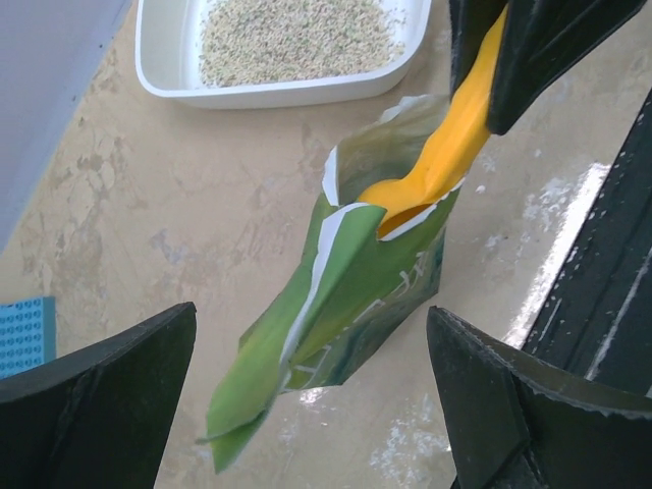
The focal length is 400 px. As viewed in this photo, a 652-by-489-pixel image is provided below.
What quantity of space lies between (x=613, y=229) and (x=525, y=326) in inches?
5.14

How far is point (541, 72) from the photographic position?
181 millimetres

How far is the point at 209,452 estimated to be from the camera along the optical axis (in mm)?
477

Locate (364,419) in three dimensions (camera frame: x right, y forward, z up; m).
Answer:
(0.035, 0.436, -0.189)

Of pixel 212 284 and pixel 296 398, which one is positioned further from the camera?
pixel 212 284

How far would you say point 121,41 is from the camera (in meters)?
0.604

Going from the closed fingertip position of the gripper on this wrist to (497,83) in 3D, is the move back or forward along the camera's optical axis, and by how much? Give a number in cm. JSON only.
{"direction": "forward", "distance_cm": 3.4}

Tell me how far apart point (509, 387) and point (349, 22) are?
0.513 metres

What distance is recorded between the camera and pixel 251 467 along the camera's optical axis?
462 millimetres

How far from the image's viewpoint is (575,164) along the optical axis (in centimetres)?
41.5

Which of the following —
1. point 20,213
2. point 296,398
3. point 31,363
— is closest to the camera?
point 296,398

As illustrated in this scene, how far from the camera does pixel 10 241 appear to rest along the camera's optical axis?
1.989 feet

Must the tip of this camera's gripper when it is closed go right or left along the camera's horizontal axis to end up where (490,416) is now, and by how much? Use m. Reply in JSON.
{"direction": "right", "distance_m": 0.045}

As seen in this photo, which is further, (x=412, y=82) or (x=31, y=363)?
(x=31, y=363)

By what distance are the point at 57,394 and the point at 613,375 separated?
1.474 feet

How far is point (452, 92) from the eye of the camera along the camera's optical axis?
20.9cm

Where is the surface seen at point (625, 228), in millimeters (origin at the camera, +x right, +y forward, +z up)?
(291, 391, 19)

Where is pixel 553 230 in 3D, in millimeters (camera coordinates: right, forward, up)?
(231, 412, 18)

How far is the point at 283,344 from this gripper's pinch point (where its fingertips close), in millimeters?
19

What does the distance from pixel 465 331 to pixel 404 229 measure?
0.338 feet

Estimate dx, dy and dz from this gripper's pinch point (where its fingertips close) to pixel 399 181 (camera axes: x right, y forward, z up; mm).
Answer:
(48, 87, 63)

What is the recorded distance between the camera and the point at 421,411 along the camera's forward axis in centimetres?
42.2

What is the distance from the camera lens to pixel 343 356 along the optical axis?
0.975 ft

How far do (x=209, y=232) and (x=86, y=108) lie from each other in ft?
0.999

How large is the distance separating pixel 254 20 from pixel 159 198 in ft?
0.881

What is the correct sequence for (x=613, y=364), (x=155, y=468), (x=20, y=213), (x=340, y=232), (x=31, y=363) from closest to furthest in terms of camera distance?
(x=155, y=468) → (x=340, y=232) → (x=613, y=364) → (x=31, y=363) → (x=20, y=213)

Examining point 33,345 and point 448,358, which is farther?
point 33,345
